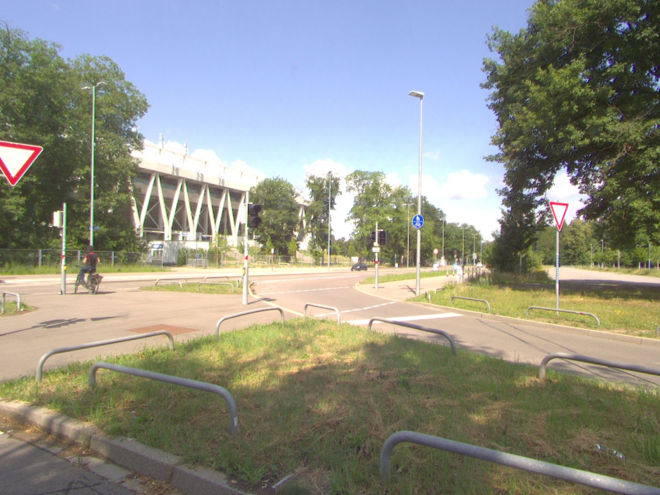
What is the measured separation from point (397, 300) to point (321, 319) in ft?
25.5

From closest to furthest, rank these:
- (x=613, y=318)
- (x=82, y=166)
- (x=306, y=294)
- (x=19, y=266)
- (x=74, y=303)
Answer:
(x=613, y=318)
(x=74, y=303)
(x=306, y=294)
(x=19, y=266)
(x=82, y=166)

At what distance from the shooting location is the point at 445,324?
10076 mm

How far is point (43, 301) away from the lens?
1297cm

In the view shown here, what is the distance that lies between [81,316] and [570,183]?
2817cm

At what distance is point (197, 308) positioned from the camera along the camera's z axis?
11861 mm

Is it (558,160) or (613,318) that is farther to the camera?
(558,160)

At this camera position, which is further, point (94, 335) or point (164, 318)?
point (164, 318)

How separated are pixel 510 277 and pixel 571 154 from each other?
1513 centimetres

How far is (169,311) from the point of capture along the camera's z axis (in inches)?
433

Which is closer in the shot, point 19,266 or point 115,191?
point 19,266

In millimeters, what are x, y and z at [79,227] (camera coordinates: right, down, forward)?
(-26282, -1991, 43278)

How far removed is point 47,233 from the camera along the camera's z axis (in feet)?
149

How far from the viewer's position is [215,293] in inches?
686

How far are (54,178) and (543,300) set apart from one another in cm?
4586

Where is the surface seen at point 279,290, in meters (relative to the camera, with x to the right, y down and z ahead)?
(-2.51, 2.06, 20.52)

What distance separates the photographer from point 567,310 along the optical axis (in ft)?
40.8

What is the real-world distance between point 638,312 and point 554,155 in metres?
8.29

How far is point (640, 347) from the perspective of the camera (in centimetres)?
782

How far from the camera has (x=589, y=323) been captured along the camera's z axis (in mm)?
9655

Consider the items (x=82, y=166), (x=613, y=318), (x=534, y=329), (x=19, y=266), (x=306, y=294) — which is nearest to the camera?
(x=534, y=329)

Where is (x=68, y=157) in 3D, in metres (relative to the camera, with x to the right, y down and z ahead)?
(-26.35, -8.67, 41.73)

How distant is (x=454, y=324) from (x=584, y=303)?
790 cm
